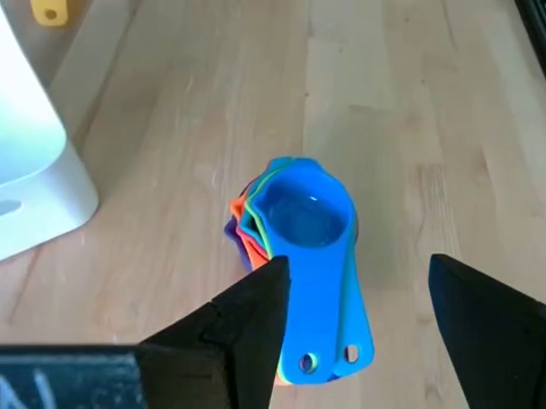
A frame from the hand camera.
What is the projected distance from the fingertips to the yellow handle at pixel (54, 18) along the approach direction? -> 0.313 m ahead.
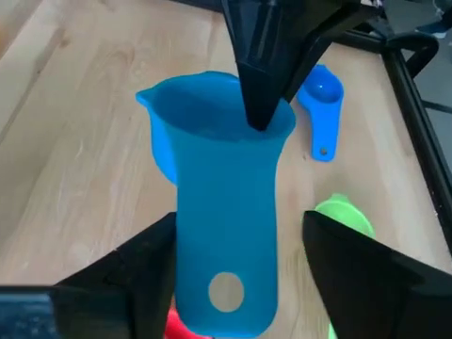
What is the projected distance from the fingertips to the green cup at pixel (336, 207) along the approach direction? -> 0.176 m ahead.
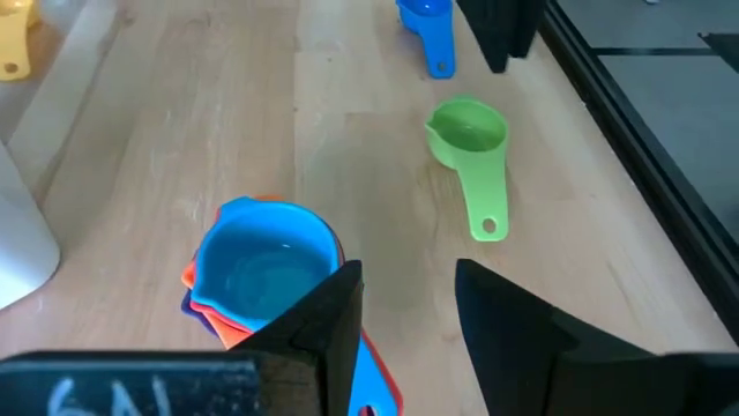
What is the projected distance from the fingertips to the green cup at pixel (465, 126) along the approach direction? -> 0.250 m ahead.
